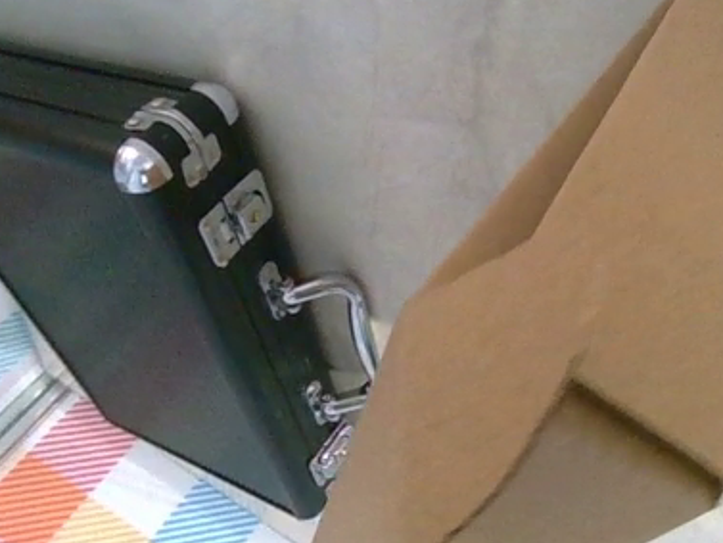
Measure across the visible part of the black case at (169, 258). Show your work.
True span ≈ 27.2 cm
Opposite edges: (6, 45), (317, 452)
Span in the image = sqrt((317 - 6)^2 + (452 - 45)^2) = 512 px
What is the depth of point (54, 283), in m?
0.413
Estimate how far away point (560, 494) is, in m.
0.109
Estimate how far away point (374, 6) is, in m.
0.253
